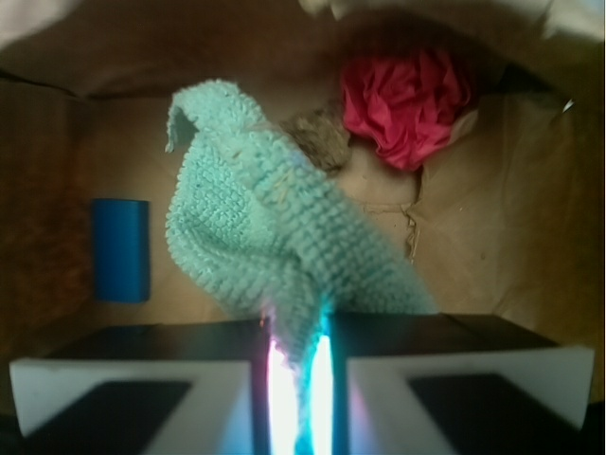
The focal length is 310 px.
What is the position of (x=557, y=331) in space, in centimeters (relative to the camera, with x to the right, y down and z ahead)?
(15.0, 5.5, 16.0)

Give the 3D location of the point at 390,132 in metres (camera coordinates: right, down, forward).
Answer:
(0.050, -0.048, 0.150)

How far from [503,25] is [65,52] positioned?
0.568 ft

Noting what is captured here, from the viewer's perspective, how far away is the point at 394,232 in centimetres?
18.6

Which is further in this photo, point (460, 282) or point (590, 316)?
point (460, 282)

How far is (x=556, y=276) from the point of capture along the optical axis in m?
0.161

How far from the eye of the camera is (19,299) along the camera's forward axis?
149mm

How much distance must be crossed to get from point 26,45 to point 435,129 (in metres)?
0.174

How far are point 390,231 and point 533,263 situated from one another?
0.282ft

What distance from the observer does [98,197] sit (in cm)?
19.0

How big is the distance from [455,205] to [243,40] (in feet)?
0.494

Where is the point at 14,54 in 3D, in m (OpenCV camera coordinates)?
(-0.108, -0.070, 0.109)

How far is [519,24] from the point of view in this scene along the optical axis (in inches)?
3.60

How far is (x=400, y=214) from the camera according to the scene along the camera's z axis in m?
0.186

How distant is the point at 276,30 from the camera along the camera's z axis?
0.503 feet

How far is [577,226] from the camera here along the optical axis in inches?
5.80

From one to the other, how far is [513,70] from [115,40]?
206mm

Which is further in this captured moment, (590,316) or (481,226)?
(481,226)

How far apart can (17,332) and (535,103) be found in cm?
30.0

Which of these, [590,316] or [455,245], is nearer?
[590,316]

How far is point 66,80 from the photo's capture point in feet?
0.480
